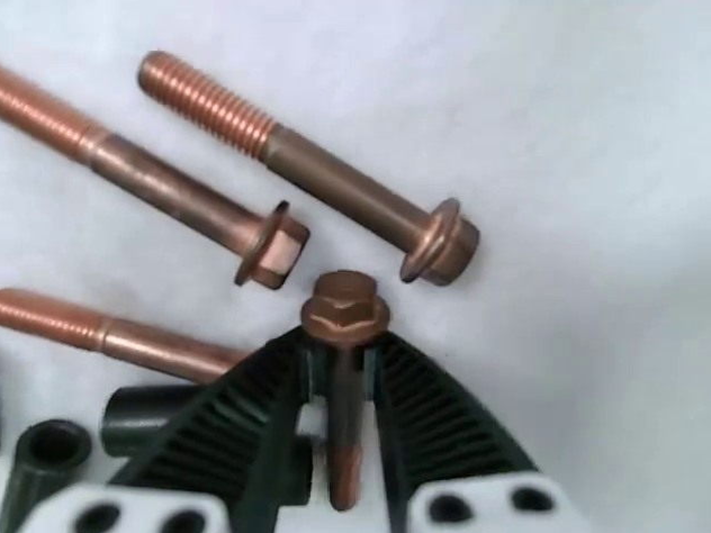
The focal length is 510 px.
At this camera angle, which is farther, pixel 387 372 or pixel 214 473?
pixel 387 372

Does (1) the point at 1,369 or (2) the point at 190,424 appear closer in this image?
(2) the point at 190,424

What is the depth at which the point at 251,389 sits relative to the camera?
103mm

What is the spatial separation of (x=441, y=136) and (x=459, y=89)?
0.010 m

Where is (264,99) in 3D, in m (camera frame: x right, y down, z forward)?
(-0.020, -0.036, 0.111)

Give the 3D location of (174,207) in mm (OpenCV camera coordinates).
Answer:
(-39, -13, 109)

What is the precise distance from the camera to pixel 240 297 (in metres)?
0.129

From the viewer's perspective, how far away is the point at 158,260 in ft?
0.414

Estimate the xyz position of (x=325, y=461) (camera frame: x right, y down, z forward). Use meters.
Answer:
(-0.008, 0.053, 0.138)

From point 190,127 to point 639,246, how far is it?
10.8 cm

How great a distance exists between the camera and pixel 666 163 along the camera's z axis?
4.45 inches

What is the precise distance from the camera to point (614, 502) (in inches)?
5.98

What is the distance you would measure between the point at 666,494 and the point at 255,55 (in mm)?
165

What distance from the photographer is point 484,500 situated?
0.239 feet

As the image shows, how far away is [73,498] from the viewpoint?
0.073m

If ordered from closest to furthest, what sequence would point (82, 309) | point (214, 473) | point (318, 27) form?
point (214, 473) < point (318, 27) < point (82, 309)

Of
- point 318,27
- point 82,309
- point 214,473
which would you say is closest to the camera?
point 214,473

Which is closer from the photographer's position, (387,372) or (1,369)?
(387,372)

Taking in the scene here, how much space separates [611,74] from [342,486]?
0.118 metres

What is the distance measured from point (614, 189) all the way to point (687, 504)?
0.341ft

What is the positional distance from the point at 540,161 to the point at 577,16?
0.096ft

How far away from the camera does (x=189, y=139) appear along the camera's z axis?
0.114 m

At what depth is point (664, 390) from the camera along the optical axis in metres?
0.136
